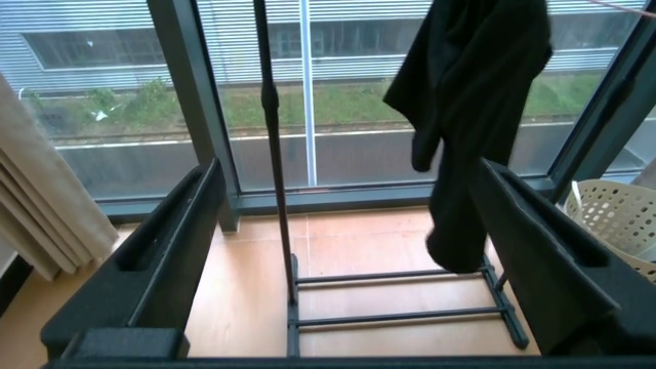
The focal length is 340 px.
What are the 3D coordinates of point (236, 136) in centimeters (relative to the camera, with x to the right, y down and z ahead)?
(-37.2, -19.3, 137.1)

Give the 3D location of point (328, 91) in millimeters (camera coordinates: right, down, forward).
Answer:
(7, -340, 1234)

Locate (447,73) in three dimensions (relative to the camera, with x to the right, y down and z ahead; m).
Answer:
(0.224, -0.205, 0.618)

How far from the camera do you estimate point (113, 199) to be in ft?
4.888

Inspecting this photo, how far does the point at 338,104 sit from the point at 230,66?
1.359ft

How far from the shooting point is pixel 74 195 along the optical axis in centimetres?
118.1

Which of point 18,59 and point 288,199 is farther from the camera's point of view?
point 288,199

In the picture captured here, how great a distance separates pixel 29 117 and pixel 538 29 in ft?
4.362

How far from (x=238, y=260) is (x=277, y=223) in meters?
0.246

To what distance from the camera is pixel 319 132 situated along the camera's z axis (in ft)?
4.466

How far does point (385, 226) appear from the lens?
5.069 feet

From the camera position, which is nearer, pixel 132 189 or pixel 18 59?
pixel 18 59

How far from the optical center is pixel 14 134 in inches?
38.56

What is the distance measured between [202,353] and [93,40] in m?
1.067

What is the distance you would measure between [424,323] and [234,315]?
69.7 cm

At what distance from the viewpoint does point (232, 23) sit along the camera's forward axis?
1.082m

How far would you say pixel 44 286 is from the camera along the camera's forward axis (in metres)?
1.314

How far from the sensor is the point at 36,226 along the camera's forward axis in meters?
1.165

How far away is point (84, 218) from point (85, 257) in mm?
184

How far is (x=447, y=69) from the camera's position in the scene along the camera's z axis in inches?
24.82
